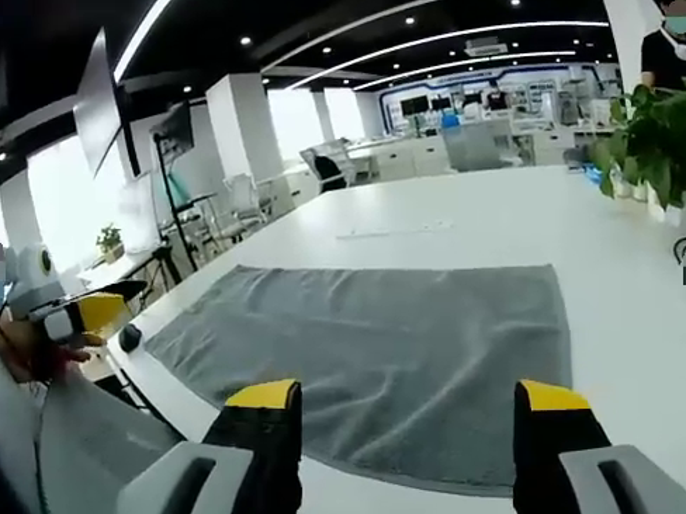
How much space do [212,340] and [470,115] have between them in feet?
11.682

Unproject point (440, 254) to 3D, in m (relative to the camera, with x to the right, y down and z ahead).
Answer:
(0.175, -0.004, 0.512)

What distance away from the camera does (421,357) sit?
0.305m

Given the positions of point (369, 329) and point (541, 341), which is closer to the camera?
point (541, 341)

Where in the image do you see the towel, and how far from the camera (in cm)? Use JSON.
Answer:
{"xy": [385, 354], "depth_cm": 32.8}

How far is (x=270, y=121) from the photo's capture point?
15.335ft

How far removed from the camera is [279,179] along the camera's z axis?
4319 millimetres

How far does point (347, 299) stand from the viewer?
1.518 ft

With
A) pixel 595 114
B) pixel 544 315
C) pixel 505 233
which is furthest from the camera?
pixel 595 114

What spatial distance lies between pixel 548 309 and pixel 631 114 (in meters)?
0.486

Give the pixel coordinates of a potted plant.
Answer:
(674,136)

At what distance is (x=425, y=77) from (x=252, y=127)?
12.036ft

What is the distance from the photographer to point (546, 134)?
203.8cm

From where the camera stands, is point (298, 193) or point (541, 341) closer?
point (541, 341)

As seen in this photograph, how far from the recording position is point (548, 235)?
444 millimetres

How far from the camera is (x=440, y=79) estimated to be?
5.131 m

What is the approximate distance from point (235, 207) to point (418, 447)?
372.1cm

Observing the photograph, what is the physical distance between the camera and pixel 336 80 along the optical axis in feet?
18.505

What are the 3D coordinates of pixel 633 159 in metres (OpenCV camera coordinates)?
(0.512, -0.183, 0.318)
